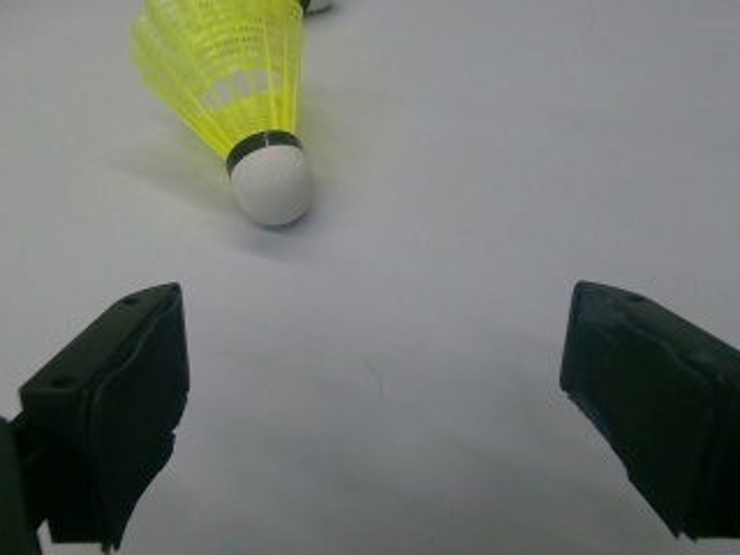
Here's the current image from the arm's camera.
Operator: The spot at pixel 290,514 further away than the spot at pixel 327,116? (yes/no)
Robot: no
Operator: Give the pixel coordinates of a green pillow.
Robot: green pillow not visible
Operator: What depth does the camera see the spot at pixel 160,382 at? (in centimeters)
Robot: 8.0
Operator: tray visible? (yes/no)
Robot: no
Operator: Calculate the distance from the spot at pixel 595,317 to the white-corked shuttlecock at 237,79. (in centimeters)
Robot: 12.8
